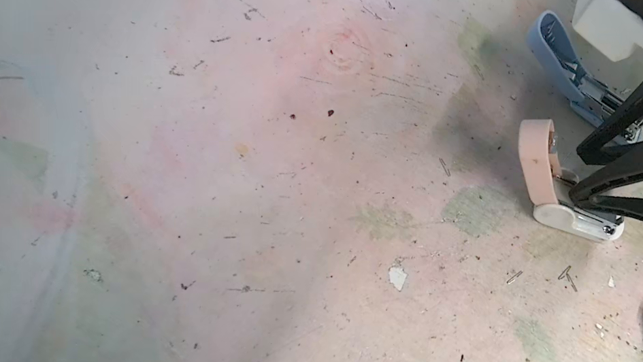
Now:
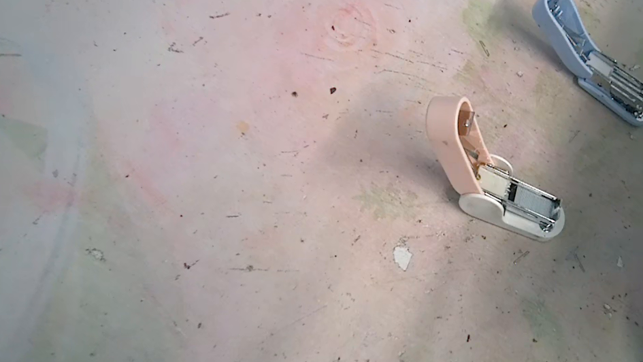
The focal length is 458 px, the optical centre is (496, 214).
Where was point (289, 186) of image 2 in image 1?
[286, 207]
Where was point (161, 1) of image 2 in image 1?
[163, 25]
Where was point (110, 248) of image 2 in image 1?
[108, 269]
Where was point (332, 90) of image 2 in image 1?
[330, 112]
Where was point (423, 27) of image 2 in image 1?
[419, 51]
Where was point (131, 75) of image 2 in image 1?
[132, 98]
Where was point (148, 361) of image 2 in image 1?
out of view
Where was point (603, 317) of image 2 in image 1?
[594, 337]
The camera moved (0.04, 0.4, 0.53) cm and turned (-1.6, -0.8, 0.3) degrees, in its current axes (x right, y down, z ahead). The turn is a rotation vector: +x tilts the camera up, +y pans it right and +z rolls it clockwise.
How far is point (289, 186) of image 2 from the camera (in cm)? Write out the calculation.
Match in image 1: (286, 207)
Lens distortion: small
Corrected for the turn = (286, 207) rotated by (1.6, 0.8, -0.3) degrees = (293, 195)
Disparity in y = 195 - 186 = 9 px, too small to triangulate
Estimated depth ≈ 24.1 cm
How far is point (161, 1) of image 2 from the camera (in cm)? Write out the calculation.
Match in image 1: (163, 25)
Lens distortion: small, but non-square pixels can throw off triangulation
Estimated depth ≈ 25.2 cm
